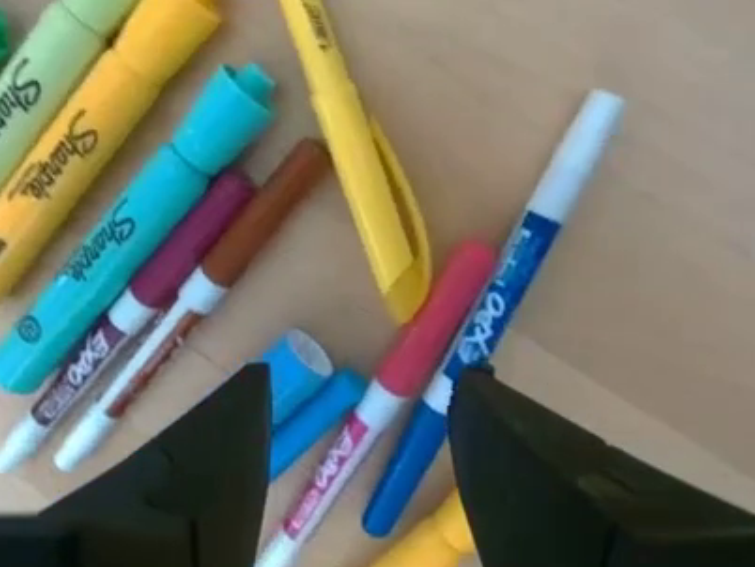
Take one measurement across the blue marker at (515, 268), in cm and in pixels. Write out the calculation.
Actual size ≈ 14.4 cm
Endpoints: (370, 533), (611, 94)
Size in pixels = √((611 - 370)² + (533 - 94)²) = 501 px
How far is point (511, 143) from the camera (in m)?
0.162
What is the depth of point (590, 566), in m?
0.063
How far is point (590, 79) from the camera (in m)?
0.154
